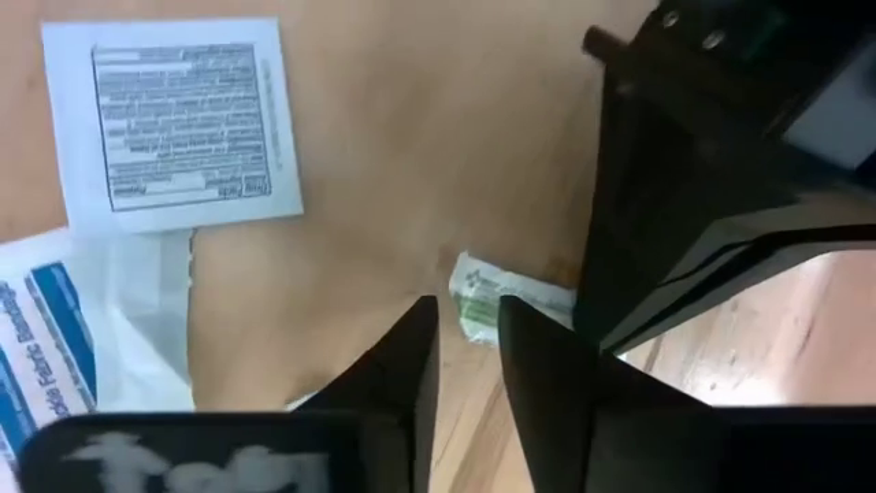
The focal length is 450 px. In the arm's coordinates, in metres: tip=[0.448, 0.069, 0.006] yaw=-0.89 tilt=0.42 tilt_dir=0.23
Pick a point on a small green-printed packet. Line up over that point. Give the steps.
Small green-printed packet: at (492, 299)
Going straight down, the gripper lands at: (464, 313)
Gap right in the image ≈ 0.008 m
Gap up in the image ≈ 0.003 m
Image right, in the arm's axes = (cos(yaw), sin(yaw)) = (cos(-0.89), sin(-0.89)) = (0.629, -0.777)
Image up, in the arm's axes = (-sin(yaw), cos(yaw)) = (0.777, 0.629)
Move = gap right × image right + gap up × image up = 0.008 × (0.629, -0.777) + 0.003 × (0.777, 0.629) = (0.007, -0.004) m
New position = tip + move = (0.448, 0.069) + (0.007, -0.004) = (0.455, 0.065) m
Distance to move = √(0.007² + (-0.004)²) = 0.008 m
Lined up already (within 0.02 m)? 0.008 < 0.02, so yes
